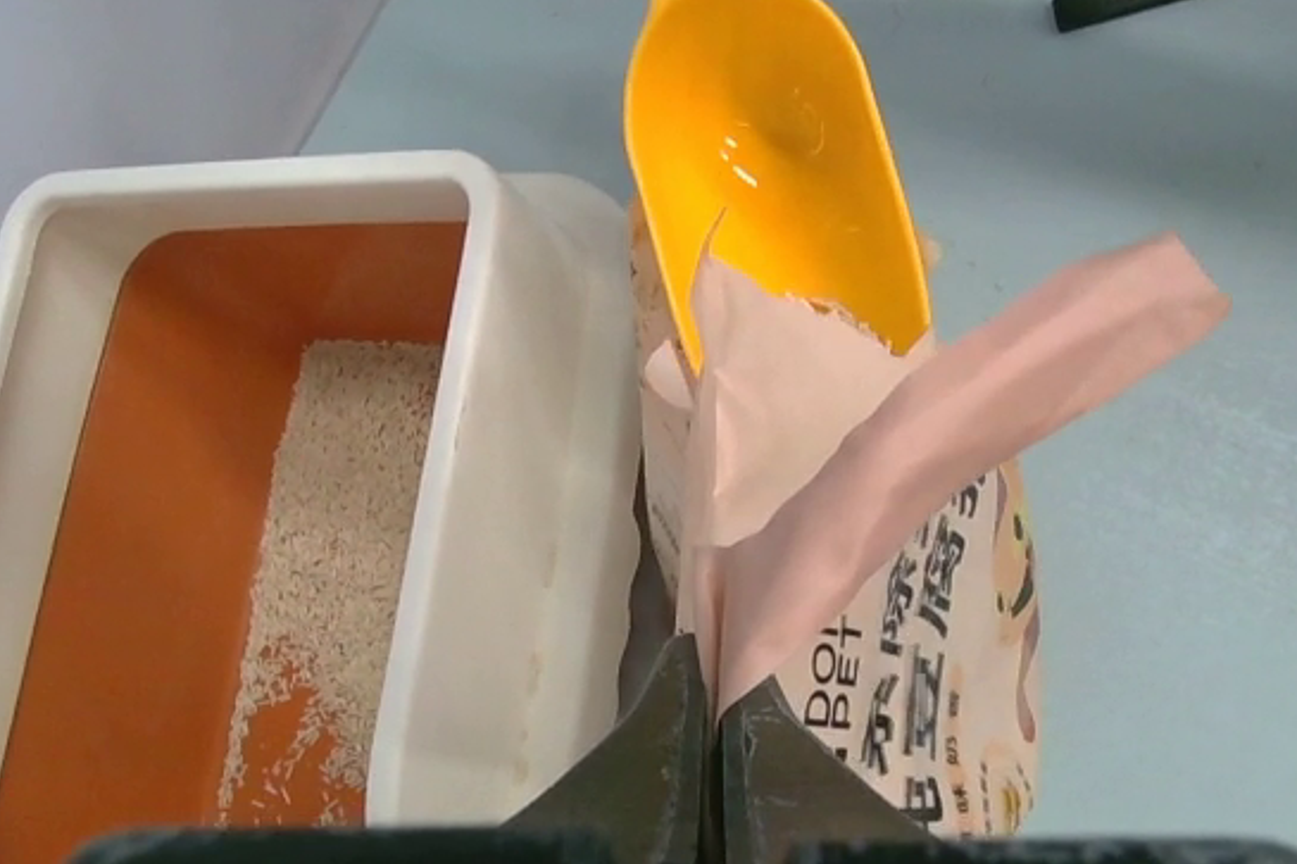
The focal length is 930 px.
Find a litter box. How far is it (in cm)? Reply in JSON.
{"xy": [160, 310], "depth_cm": 44.2}
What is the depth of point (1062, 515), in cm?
39.6
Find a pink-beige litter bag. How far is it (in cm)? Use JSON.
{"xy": [843, 541], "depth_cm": 11.0}
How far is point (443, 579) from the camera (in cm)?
29.0
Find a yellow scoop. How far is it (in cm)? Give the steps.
Position in the image: (753, 124)
Edges: (639, 185), (879, 116)
Size in the image = √((879 − 639)² + (185 − 116)²) = 250 px
Physical size ≈ 5.8 cm
Depth = focal length × physical size ÷ size in the image = 930 × 5.8 ÷ 250 = 21.6 cm
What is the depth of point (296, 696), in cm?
48.0
